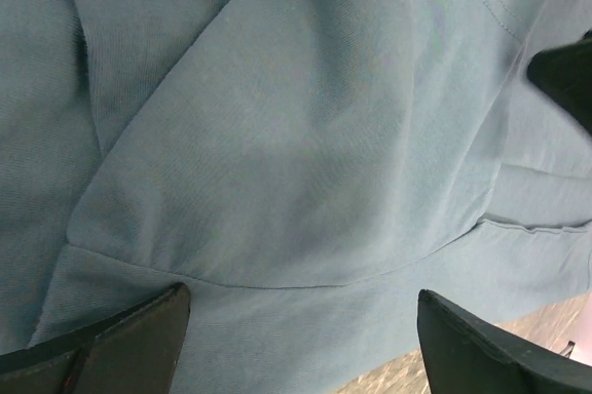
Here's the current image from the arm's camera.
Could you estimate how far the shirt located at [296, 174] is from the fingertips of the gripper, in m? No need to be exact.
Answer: 0.05
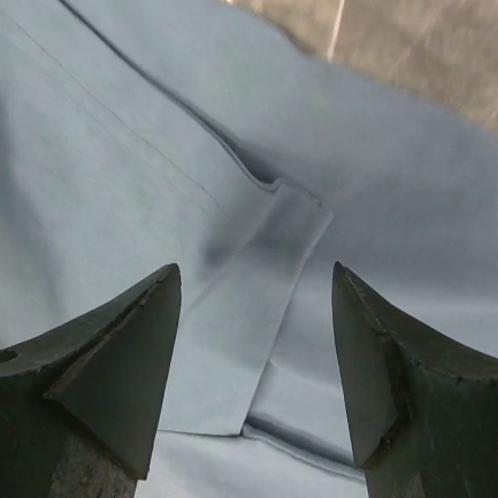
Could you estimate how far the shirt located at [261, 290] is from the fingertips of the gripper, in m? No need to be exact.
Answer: 0.05
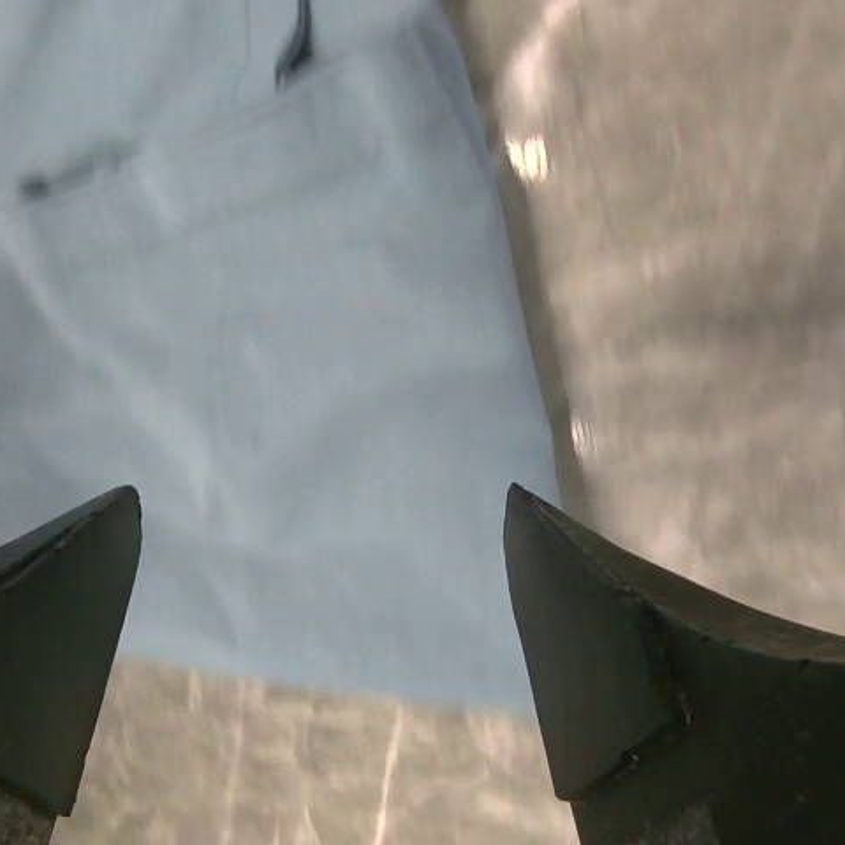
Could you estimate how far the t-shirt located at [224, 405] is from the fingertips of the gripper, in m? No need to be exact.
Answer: 0.13
